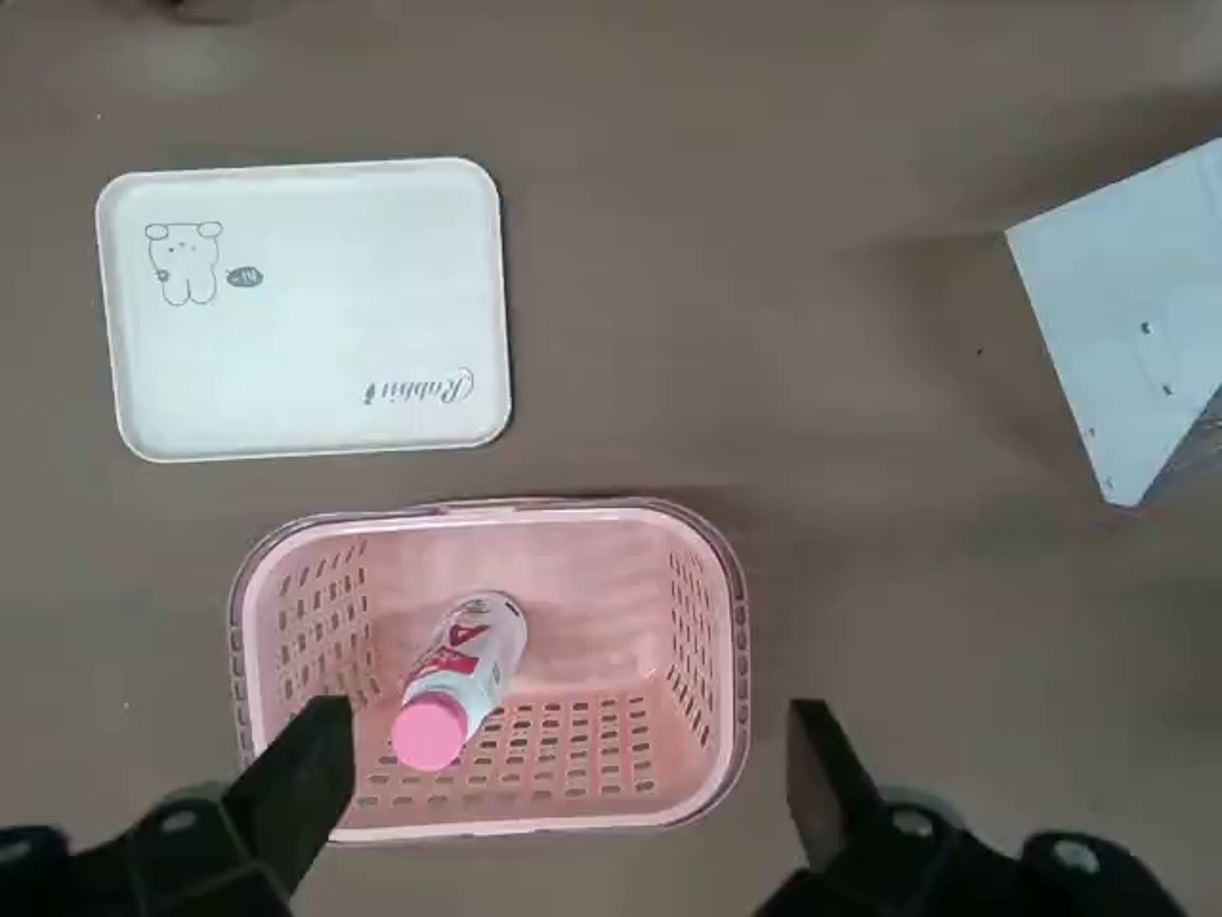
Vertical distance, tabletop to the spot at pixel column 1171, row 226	15.6 centimeters
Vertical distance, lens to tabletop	59.0 centimeters
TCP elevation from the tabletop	43.8 centimeters
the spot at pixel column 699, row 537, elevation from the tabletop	17.2 centimeters
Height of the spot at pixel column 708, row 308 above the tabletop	0.0 centimeters
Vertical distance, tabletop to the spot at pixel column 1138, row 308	10.9 centimeters
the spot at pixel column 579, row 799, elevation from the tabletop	14.7 centimeters
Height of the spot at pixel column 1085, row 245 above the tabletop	8.2 centimeters
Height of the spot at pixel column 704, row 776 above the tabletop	16.3 centimeters
